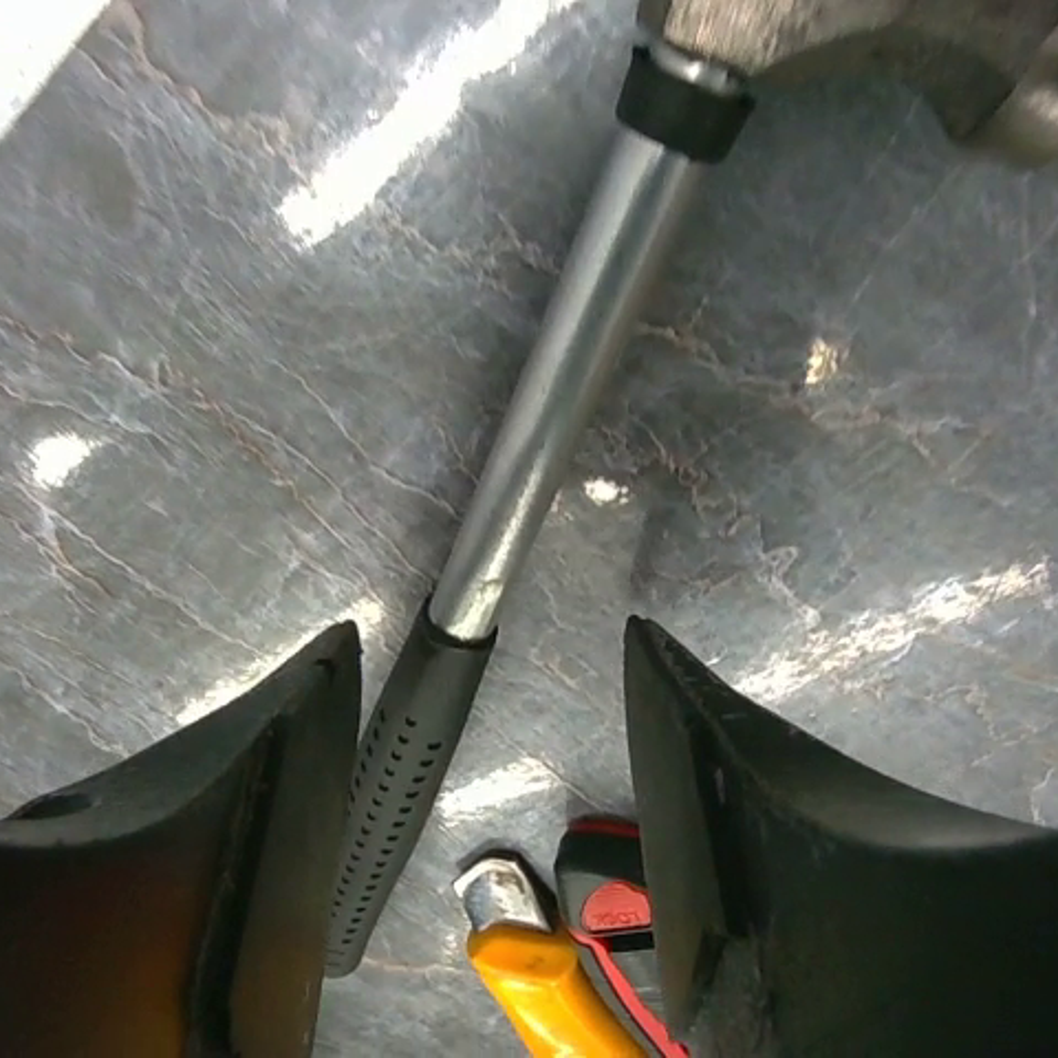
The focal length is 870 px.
required jaw opening for the silver shaft (mm) ... 11
closest between the silver shaft and the yellow handle ... silver shaft
camera-to-red label distance (mm) ... 181
distance the yellow handle at column 530, row 970 to the silver shaft at column 649, row 181 (mm) ... 178
